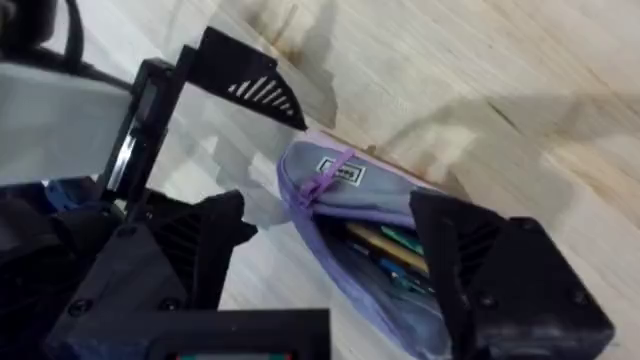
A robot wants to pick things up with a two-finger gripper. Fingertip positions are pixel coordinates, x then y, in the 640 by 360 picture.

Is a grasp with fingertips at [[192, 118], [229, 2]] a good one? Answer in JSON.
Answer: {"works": true}

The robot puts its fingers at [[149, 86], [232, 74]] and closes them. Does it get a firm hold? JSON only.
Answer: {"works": true}

